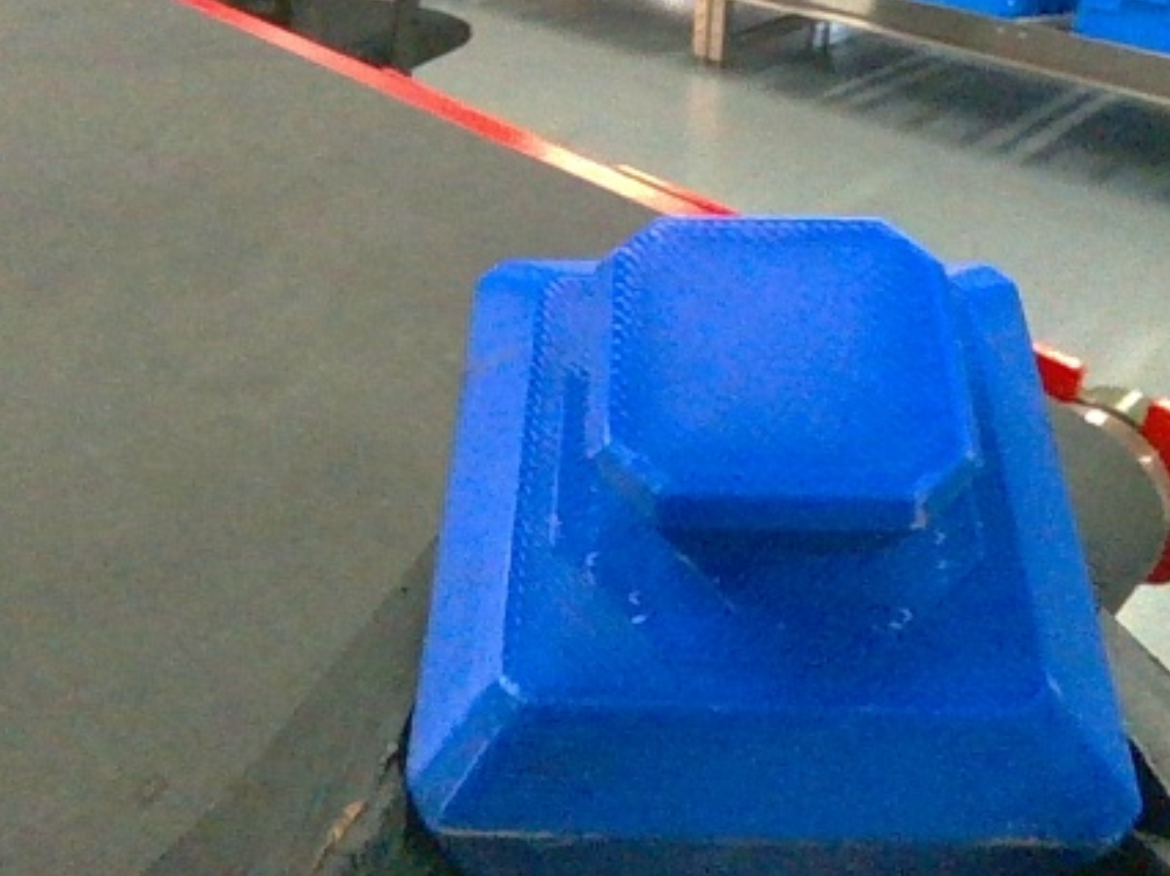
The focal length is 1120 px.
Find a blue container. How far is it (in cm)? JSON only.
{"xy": [764, 679], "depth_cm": 6.2}
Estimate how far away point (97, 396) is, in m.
0.492
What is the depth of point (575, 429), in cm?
7.2
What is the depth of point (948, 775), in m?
0.063
